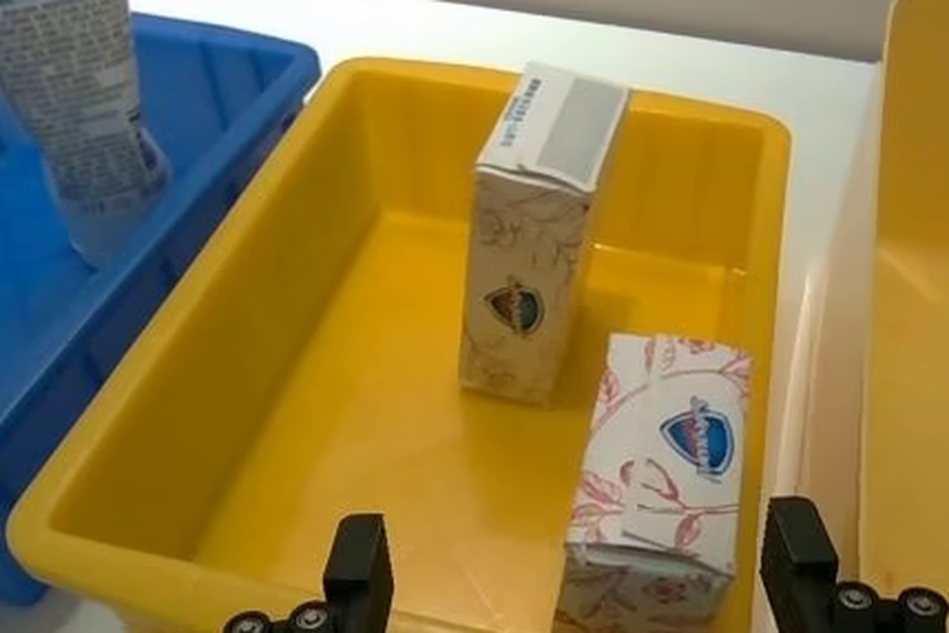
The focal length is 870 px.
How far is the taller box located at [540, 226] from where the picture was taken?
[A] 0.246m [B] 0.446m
[A] 0.246m
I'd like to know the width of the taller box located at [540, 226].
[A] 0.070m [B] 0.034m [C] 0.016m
[B] 0.034m
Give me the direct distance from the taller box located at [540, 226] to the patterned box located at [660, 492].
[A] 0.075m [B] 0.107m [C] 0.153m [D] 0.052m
[B] 0.107m
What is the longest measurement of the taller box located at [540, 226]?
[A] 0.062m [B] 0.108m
[B] 0.108m
